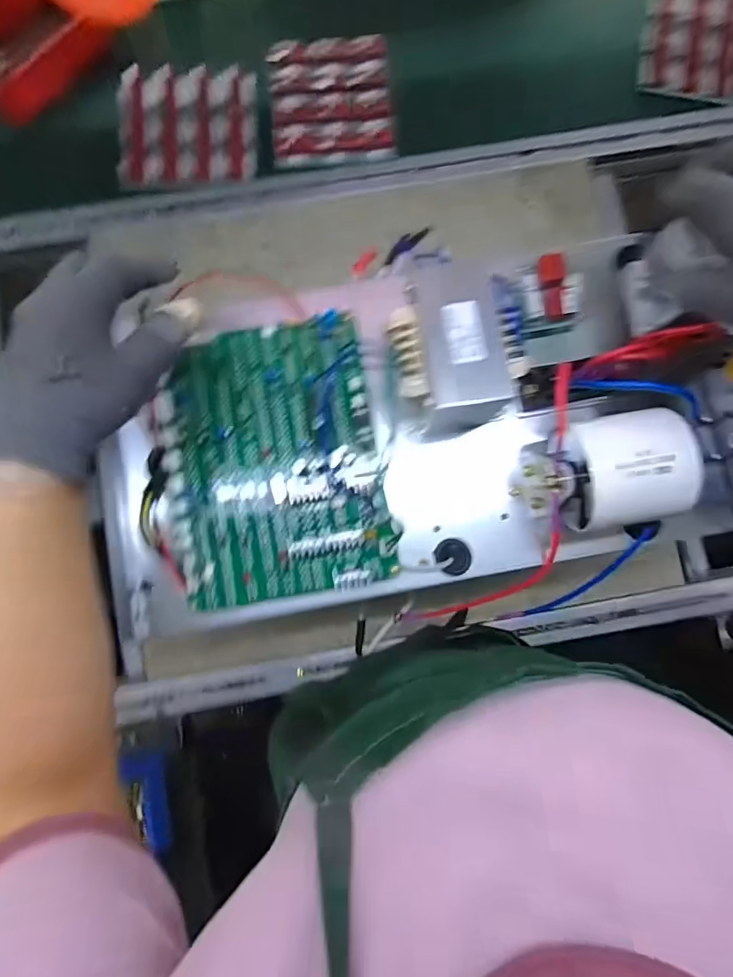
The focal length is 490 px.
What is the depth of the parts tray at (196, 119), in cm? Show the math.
Edge pixels: (118, 126), (257, 126)
Actual size: about 19.3 cm
Size in pixels = 257 - 118 = 139 px
Depth = focal length * actual size / size in pixels = 490 * 19.3 / 139 = 68.0 cm
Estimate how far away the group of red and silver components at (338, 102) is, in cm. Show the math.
Edge pixels: (325, 39), (336, 163)
Actual size: about 17.2 cm
Size in pixels = sqrt((336 - 325)^2 + (163 - 39)^2) = 124 px
Depth = focal length * actual size / size in pixels = 490 * 17.2 / 124 = 68.0 cm
